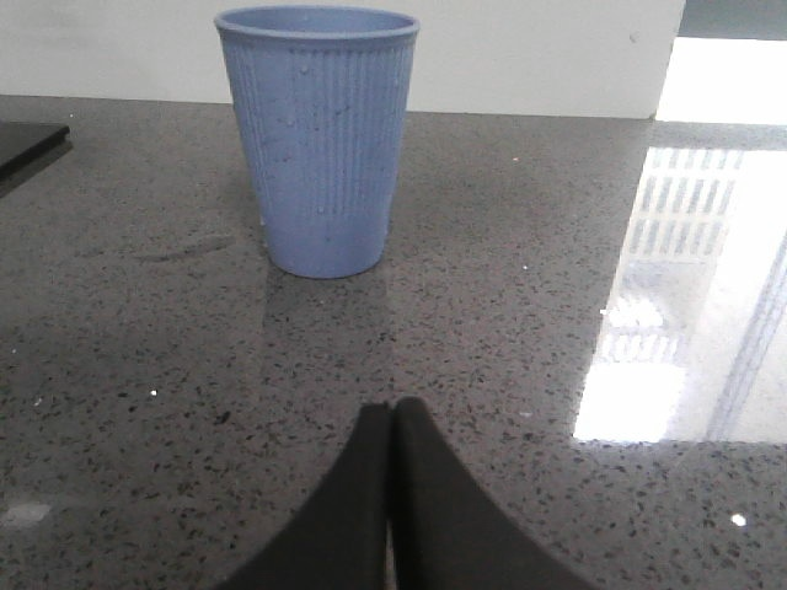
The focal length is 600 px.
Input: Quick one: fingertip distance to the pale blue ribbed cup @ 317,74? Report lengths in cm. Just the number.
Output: 15.1
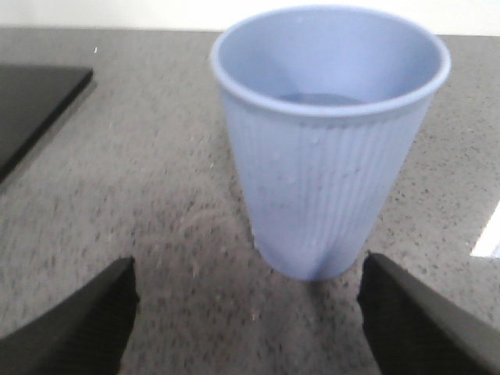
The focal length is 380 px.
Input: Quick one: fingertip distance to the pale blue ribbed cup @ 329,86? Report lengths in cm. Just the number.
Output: 10.5
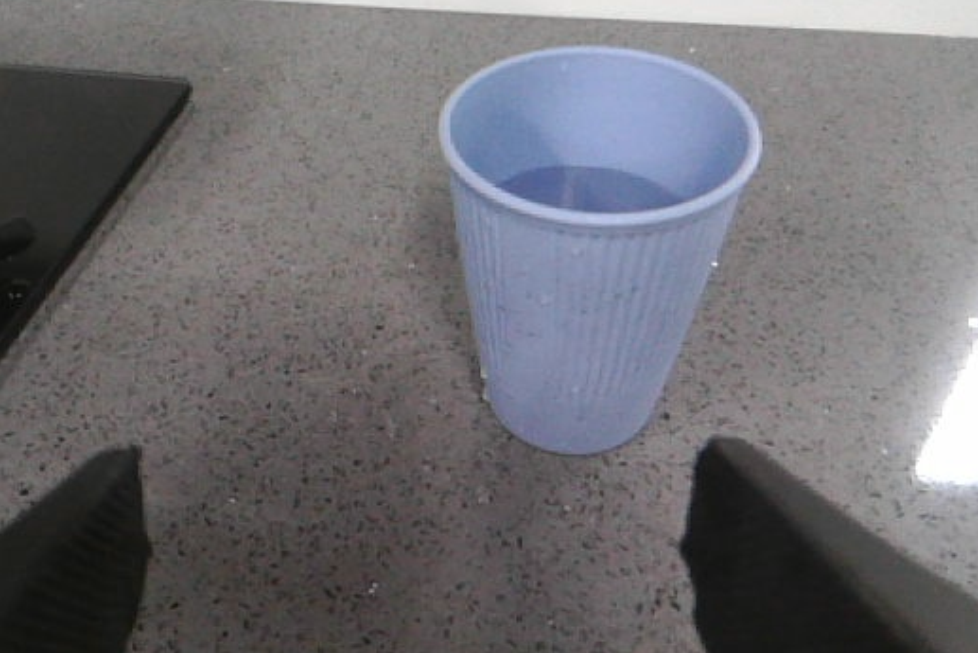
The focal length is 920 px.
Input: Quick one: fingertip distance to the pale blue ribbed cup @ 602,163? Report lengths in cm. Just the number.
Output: 18.8
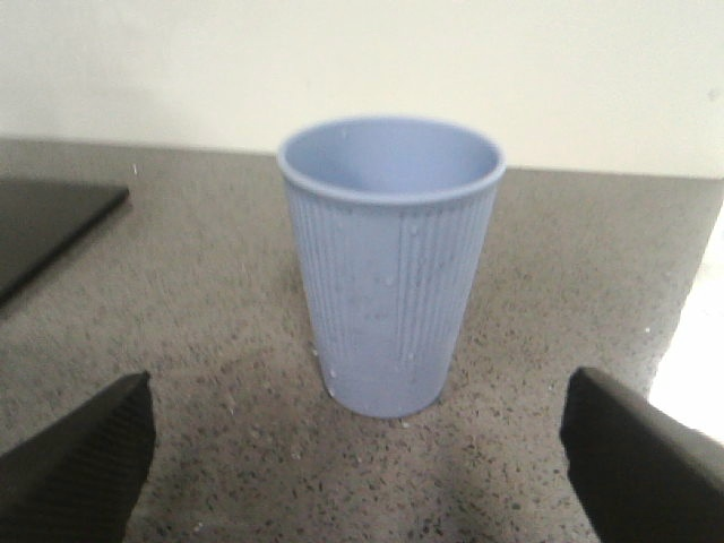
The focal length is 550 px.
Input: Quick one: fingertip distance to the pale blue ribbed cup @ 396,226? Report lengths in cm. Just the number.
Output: 7.0
